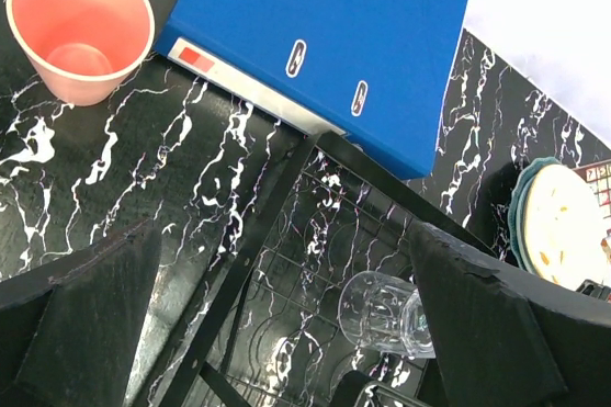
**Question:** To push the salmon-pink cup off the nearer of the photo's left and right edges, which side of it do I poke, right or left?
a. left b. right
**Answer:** b

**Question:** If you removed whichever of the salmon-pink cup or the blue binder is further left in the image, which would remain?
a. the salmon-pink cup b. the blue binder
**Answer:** b

